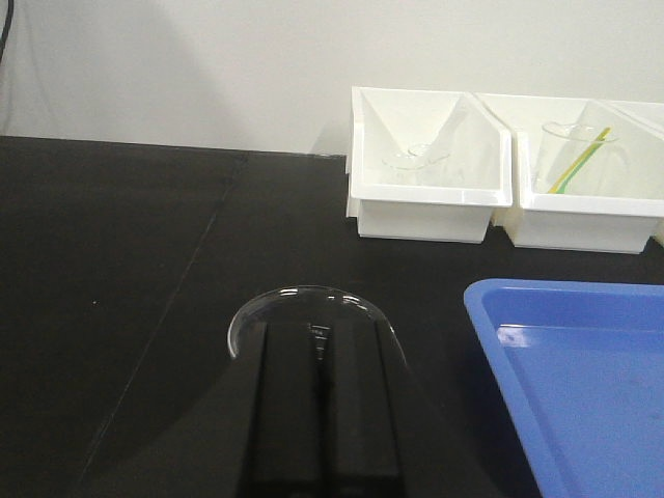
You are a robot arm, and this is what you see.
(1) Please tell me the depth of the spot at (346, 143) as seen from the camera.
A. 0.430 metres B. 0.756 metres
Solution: B
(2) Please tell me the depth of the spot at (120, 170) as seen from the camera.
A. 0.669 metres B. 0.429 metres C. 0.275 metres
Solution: A
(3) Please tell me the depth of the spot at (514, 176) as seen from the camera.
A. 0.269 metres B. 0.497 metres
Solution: B
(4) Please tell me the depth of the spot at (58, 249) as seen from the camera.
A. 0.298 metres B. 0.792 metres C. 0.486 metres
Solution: C
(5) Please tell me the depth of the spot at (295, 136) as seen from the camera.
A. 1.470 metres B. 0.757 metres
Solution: B
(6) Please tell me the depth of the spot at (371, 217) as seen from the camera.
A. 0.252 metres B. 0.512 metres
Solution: B
